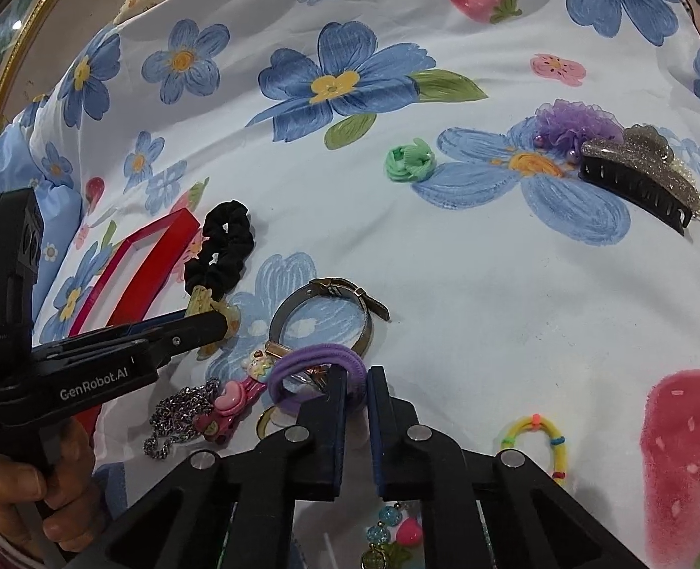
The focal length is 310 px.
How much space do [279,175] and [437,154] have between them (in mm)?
152

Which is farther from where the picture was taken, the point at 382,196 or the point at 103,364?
the point at 382,196

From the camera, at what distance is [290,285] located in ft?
0.62

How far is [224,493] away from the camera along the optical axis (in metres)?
0.06

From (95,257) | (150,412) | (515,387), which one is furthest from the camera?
(95,257)

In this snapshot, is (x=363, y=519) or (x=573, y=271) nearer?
(x=363, y=519)

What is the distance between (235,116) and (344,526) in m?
0.54

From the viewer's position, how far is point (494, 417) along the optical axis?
103 mm

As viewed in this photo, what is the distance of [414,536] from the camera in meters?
0.08

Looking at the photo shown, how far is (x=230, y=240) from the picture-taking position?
0.23 meters

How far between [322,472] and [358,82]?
43.9cm

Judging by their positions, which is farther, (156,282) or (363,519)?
(156,282)

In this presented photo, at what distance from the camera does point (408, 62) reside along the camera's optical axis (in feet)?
1.10

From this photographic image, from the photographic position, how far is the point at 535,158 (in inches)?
7.26

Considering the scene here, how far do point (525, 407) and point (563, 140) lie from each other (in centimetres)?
19.3

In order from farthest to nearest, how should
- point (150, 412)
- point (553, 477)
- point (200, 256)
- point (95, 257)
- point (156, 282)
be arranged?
1. point (95, 257)
2. point (156, 282)
3. point (200, 256)
4. point (150, 412)
5. point (553, 477)

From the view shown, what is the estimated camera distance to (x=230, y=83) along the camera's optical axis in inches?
16.18

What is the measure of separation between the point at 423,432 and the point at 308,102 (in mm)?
429

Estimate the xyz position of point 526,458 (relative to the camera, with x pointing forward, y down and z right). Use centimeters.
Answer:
(6.3, 4.7, 4.8)

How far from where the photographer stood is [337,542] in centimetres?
9.0

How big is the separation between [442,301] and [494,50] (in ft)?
1.27

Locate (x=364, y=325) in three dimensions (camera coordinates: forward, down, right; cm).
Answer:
(15.5, 2.1, 0.7)

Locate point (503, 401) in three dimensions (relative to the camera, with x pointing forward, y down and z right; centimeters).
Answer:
(10.5, 4.6, 6.1)
